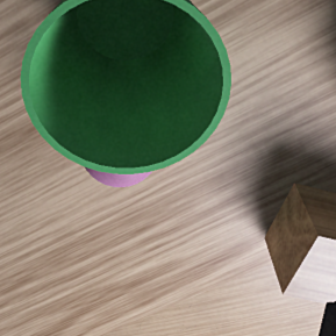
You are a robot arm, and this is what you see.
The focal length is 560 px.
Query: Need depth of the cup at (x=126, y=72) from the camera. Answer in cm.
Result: 27.2 centimetres
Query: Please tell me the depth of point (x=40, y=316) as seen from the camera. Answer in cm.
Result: 38.8 centimetres
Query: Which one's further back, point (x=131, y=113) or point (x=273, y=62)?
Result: point (x=273, y=62)
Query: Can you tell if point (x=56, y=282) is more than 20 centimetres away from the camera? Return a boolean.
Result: true
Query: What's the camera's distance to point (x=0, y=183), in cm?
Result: 32.3 centimetres
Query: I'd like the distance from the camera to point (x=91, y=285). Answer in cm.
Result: 37.4 centimetres
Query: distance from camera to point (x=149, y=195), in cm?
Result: 33.5 centimetres
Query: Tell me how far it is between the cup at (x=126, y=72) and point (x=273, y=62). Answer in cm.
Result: 7.9 centimetres
